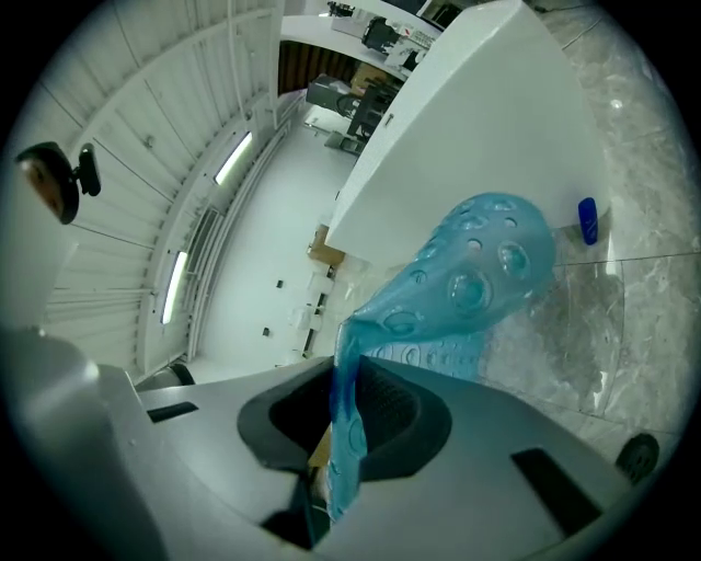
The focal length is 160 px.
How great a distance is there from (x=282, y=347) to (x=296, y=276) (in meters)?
1.701

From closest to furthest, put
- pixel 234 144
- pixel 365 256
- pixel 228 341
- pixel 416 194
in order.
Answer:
pixel 416 194 < pixel 365 256 < pixel 234 144 < pixel 228 341

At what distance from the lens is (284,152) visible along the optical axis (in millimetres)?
3554

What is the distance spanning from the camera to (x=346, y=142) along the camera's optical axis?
3.814 m

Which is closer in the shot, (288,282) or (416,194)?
(416,194)

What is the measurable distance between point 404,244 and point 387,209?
0.996ft

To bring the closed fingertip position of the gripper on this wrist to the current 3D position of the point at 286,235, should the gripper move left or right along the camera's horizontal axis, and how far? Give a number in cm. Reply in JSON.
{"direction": "left", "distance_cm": 146.4}

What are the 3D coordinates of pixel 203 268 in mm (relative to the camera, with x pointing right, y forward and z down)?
(-2870, 2607, -184)

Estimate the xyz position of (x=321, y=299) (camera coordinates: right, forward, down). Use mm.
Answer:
(-677, 3831, 499)

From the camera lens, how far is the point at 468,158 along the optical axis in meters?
0.294

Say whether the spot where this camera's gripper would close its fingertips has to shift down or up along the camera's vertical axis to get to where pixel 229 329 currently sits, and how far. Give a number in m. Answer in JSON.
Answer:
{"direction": "down", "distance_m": 1.101}

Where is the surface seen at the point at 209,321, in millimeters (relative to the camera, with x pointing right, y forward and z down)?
(-3194, 3041, 982)

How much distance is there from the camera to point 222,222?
9.209 ft

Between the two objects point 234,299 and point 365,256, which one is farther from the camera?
point 234,299

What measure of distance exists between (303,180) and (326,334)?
3.640m

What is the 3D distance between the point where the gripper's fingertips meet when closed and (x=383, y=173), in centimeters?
51.8

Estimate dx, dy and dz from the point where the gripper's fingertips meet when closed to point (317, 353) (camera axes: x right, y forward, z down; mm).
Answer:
(-647, 2963, 1425)

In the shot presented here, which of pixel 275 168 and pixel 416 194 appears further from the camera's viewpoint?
pixel 275 168

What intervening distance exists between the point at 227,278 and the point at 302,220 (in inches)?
86.08

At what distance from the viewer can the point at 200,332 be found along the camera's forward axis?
9.618 feet

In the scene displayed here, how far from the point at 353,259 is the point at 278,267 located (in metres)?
1.924

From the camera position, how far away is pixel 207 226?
2.401m

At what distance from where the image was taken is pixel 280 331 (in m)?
3.543

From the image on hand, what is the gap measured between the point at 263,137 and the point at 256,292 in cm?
368.6

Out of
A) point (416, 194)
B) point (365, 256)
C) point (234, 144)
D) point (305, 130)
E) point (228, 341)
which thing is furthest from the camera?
point (305, 130)

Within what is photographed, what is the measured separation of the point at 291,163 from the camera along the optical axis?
3.622 meters

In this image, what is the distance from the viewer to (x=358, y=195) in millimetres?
594
